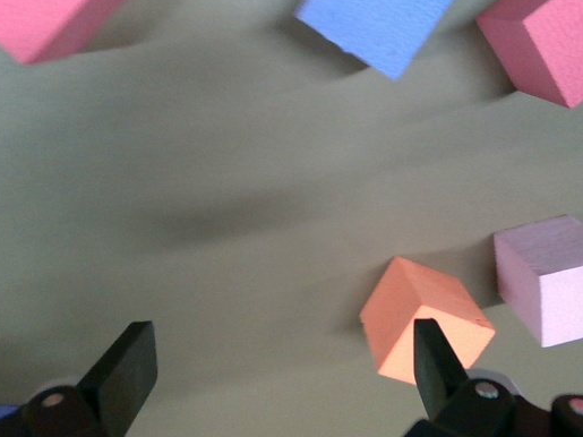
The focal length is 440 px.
If the end effector should aim straight at the pink block at pixel (577,23), what in-plane move is needed? Round it.

Right by 15 centimetres, up by 13 centimetres

Please estimate the fingertips' distance from the orange block at pixel (411,290). Round it.

About 15 centimetres

How far should the hand move laterally to line up with the purple block at pixel (563,275)? Round it.

Right by 17 centimetres

Tell me how much farther the gripper must advance to line up with the purple block at pixel (563,275). Round it.

About 11 centimetres

